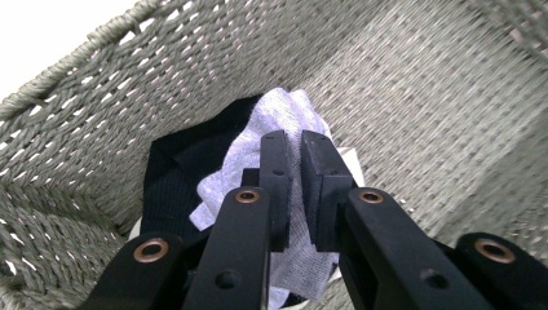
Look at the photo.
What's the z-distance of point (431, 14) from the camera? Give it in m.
0.264 m.
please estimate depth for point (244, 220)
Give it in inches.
2.7 in.
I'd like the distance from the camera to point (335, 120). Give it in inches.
9.5 in.
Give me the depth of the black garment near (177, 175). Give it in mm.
202 mm.
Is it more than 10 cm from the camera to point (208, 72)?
Yes.
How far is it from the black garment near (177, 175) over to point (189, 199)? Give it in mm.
21 mm.
